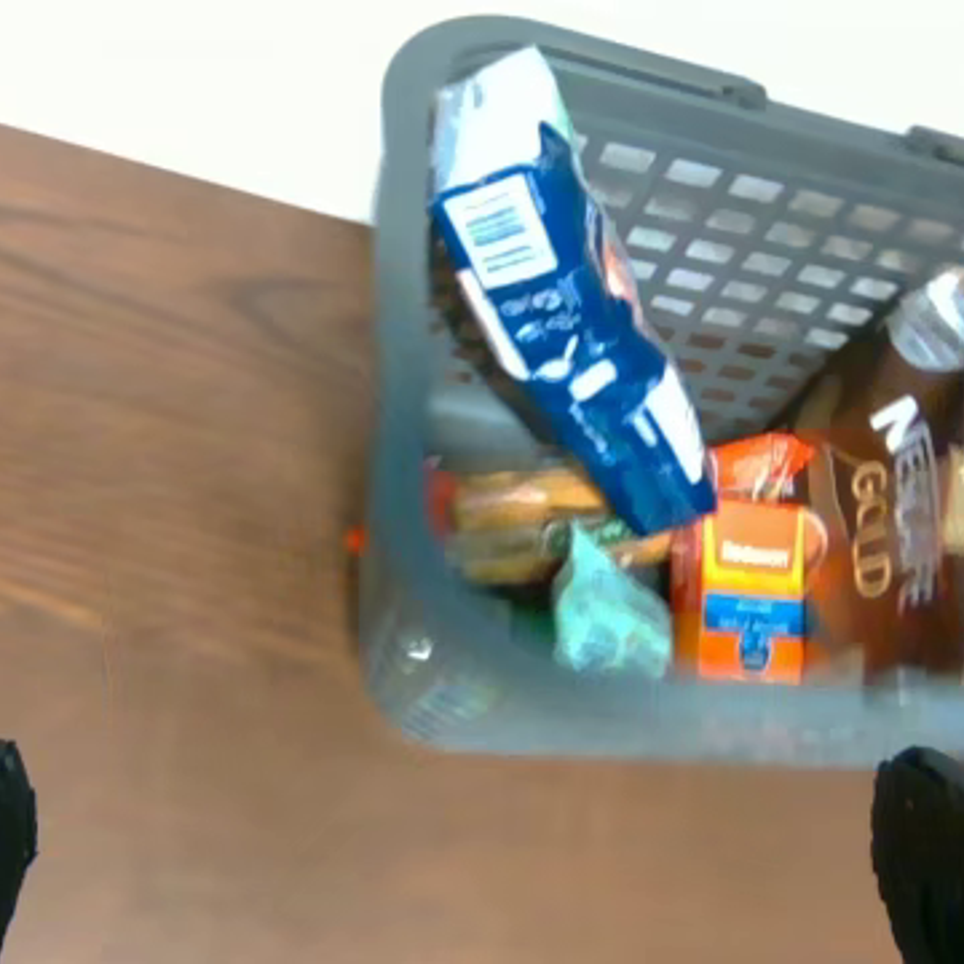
Query: Give the horizontal offset in the image from the fingertips to the container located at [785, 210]. I need it in centimeters. Positive means right.
Result: +17.5
Query: Give the horizontal offset in the image from the fingertips to the orange Redoxon box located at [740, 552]. I need it in centimeters. Positive means right.
Result: +16.7
Query: Along the viewing direction, how far away is the orange Redoxon box, in centimeters?
Result: 50.2
Query: Measured only along the gripper's pointing direction, how far away from the fingertips is the container, in centimeters?
Result: 40.1
